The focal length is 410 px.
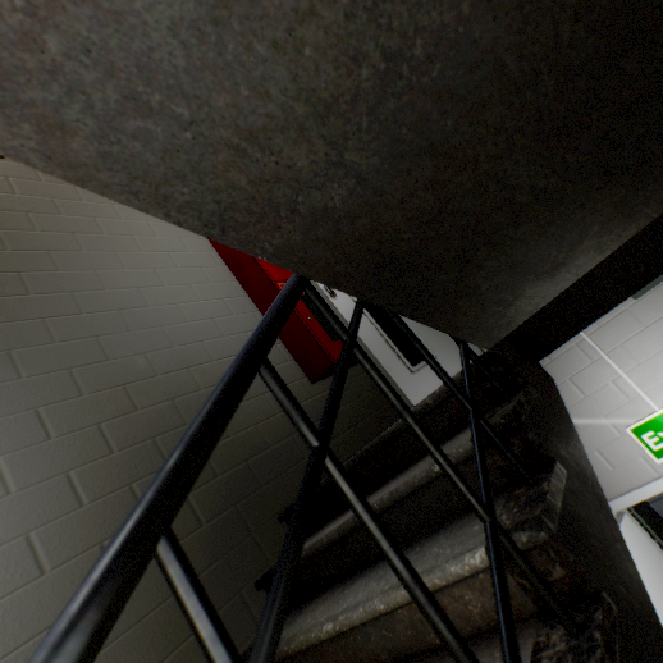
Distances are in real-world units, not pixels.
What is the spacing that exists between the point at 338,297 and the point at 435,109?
7.09 ft

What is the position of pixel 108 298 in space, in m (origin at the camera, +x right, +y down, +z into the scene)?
(-1.35, -0.20, 2.50)

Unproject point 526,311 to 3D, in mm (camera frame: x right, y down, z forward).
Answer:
(620, -65, 1289)

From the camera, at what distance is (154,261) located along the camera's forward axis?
9.68 feet

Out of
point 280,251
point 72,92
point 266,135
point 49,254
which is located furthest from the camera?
point 49,254

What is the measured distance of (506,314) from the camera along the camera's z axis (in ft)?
4.17

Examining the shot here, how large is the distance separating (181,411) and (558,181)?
209 cm

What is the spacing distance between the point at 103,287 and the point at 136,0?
230 cm

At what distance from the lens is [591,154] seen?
89cm

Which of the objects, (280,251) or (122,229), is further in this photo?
(122,229)

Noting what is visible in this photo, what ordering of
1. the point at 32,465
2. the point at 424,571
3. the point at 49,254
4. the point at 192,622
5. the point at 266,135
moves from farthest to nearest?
the point at 49,254
the point at 32,465
the point at 424,571
the point at 266,135
the point at 192,622

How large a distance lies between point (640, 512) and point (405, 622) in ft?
20.4

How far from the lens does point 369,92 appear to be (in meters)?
0.69

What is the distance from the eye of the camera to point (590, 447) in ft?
9.71

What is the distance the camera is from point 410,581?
646mm

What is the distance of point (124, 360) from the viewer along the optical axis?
2.30 metres

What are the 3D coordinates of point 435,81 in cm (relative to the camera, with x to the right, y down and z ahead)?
(18, -44, 70)

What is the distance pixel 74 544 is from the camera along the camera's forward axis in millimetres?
1643

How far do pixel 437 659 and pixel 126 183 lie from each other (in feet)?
4.30

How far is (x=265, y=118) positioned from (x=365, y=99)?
175 millimetres

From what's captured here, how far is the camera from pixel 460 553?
105 cm

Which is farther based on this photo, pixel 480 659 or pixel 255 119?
pixel 480 659

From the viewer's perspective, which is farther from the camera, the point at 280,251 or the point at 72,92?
the point at 280,251
